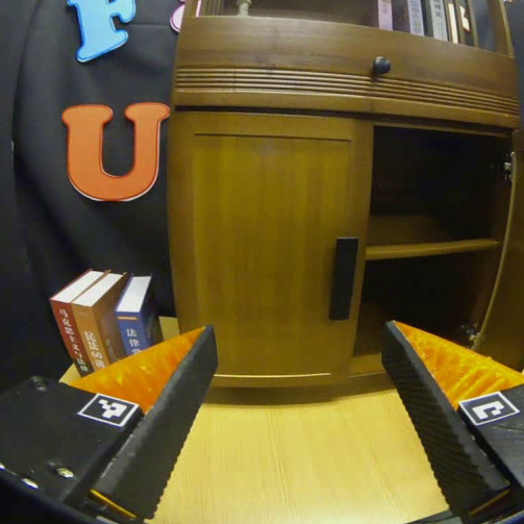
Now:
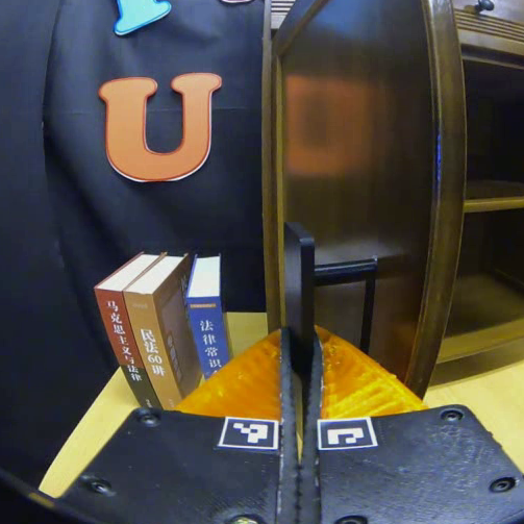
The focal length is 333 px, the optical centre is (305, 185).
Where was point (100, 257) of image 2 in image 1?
[63, 266]
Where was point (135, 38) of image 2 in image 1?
[95, 65]
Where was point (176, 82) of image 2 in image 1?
[129, 111]
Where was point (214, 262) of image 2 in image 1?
[145, 280]
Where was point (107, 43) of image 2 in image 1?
[70, 69]
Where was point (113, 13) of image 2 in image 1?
[76, 39]
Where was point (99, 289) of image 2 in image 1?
[53, 299]
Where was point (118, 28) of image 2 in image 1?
[80, 55]
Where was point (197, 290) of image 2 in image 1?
[125, 305]
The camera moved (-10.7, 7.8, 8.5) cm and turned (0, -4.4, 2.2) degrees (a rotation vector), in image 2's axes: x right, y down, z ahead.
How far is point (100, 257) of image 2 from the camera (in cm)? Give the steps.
Same point in image 1: (63, 266)
Lens distortion: too large to triangulate
Depth by eye ≈ 75.1 cm
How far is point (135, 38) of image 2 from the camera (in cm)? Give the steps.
Same point in image 1: (95, 65)
Lens distortion: too large to triangulate
Depth by eye ≈ 72.1 cm
